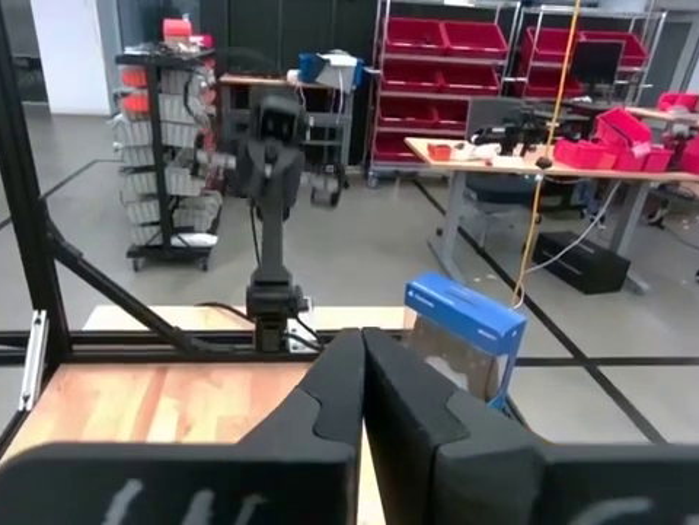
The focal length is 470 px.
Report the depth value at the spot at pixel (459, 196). approximately 304.9 cm
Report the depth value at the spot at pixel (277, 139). approximately 56.7 cm
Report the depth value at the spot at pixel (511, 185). approximately 322.9 cm
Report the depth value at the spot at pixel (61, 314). approximately 72.6 cm
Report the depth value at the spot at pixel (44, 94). approximately 554.3 cm
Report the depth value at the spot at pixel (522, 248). approximately 349.6 cm
